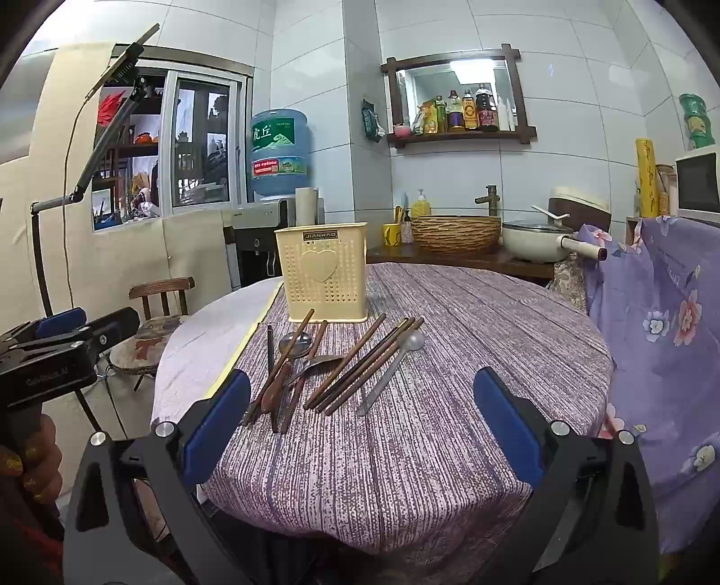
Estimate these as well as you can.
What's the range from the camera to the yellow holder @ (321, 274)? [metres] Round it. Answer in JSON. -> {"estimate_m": 0.42}
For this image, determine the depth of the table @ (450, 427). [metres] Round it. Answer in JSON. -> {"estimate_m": 0.21}
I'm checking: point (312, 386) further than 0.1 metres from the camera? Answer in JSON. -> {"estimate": true}
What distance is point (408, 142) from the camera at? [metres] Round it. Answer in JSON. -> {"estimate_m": 1.29}
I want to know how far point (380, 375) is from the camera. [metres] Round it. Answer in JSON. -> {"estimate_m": 0.30}
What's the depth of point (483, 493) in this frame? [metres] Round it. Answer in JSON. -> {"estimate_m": 0.13}
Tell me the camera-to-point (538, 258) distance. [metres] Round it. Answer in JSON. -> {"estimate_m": 0.78}
